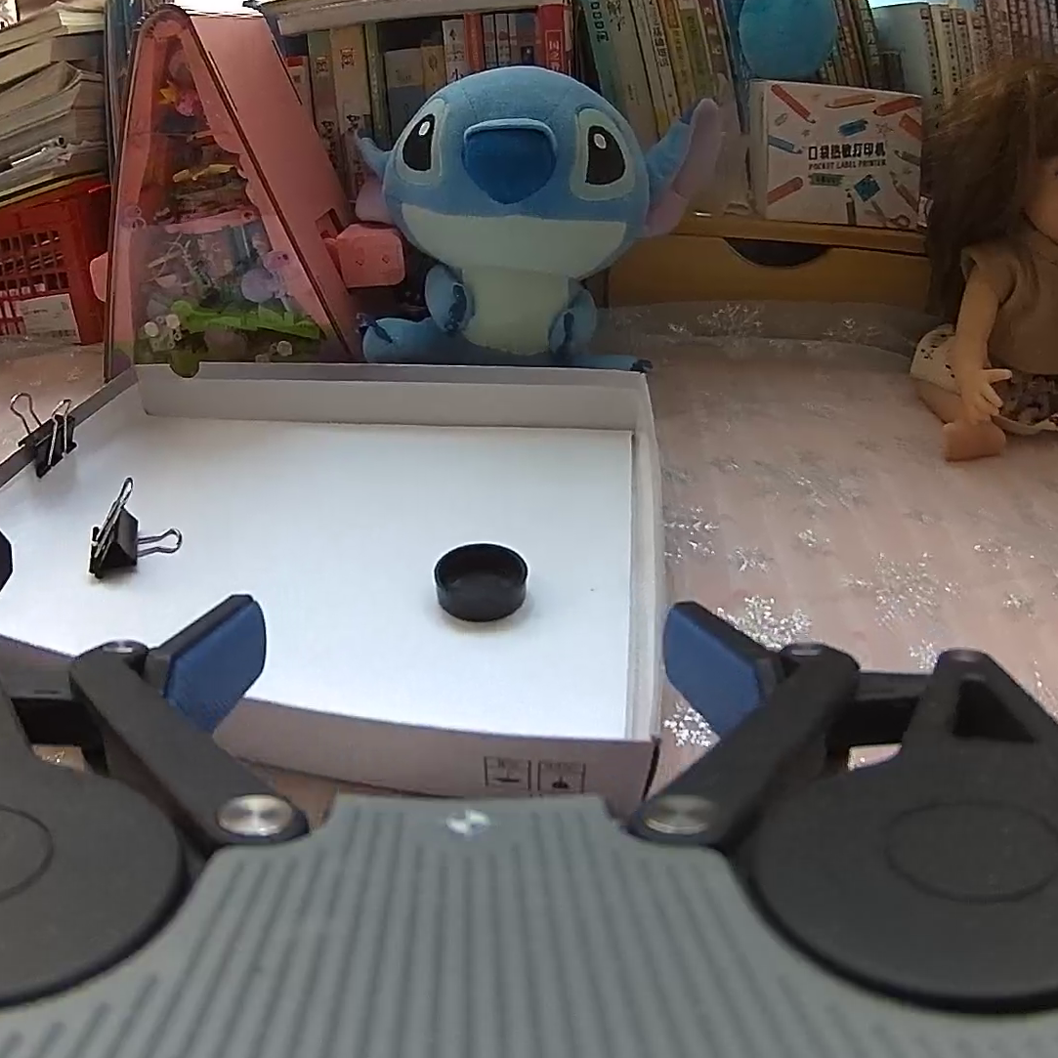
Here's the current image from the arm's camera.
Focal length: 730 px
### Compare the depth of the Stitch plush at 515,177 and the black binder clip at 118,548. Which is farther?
the Stitch plush

